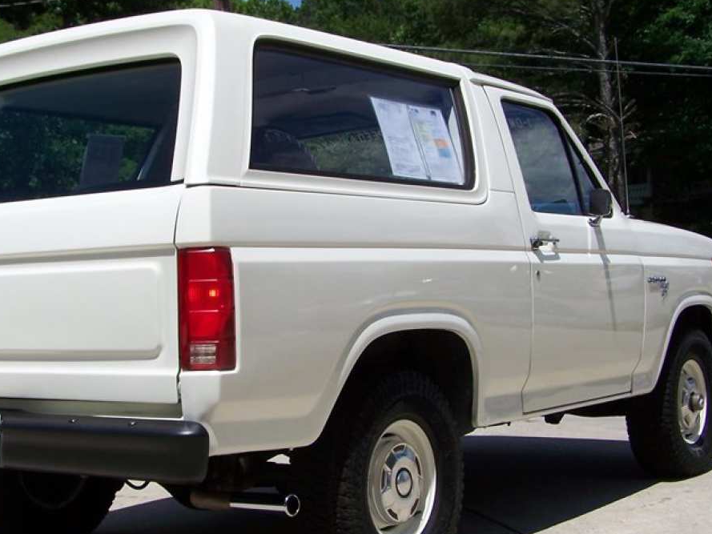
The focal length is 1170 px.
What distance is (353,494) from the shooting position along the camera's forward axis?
171 inches

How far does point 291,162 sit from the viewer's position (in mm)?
4331

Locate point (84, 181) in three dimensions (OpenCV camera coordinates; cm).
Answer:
(-102, -32, 438)

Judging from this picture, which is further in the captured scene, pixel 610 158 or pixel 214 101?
pixel 610 158

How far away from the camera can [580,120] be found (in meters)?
35.7

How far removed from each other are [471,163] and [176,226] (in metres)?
1.92

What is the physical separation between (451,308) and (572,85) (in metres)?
33.4

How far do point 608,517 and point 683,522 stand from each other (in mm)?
392

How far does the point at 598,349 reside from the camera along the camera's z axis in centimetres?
601

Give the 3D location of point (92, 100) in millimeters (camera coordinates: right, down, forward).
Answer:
(-1025, -648, 4529)

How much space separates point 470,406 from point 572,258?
1129 millimetres

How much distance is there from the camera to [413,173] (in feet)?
16.3

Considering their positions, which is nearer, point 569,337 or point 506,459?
point 569,337

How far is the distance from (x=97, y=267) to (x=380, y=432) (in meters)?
1.29

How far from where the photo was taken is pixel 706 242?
750 centimetres

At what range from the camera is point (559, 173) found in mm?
6142

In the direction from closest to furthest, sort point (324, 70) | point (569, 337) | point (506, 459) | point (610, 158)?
point (324, 70)
point (569, 337)
point (506, 459)
point (610, 158)

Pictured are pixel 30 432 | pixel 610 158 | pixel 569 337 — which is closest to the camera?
pixel 30 432

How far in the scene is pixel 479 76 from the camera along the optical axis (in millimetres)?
5868

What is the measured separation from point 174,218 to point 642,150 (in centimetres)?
3870

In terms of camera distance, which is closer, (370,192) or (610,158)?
(370,192)

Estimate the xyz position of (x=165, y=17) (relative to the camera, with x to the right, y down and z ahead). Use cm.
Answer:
(-70, -91, 428)

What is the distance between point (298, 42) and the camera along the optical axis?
4530mm
